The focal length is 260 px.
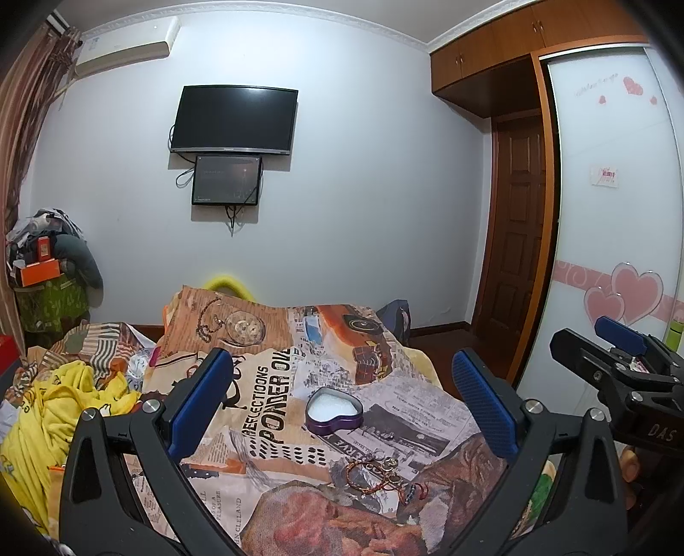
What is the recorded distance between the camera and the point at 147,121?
41.68 inches

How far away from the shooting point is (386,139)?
163.1cm

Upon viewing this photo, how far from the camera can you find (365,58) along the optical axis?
142.2 cm

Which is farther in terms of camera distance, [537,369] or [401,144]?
[401,144]

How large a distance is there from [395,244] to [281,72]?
1.430 m

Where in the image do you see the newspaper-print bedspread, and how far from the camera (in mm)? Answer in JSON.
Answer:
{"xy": [274, 384], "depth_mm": 491}

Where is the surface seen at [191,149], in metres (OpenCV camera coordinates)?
(-0.841, -0.706, 1.169)

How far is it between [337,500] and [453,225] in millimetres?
2102

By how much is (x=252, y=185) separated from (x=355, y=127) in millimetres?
777

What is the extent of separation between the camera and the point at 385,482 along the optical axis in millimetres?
275

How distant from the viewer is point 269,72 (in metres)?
1.254

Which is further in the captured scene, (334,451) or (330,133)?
(330,133)

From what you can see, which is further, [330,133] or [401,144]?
[401,144]

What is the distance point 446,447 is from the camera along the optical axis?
0.330 metres

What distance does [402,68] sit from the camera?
1526 mm

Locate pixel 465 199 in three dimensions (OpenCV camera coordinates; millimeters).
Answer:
(1044, -651, 1991)

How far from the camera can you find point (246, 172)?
4.329ft

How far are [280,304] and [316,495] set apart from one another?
57.35 inches

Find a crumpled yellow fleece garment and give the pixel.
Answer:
[63, 411]
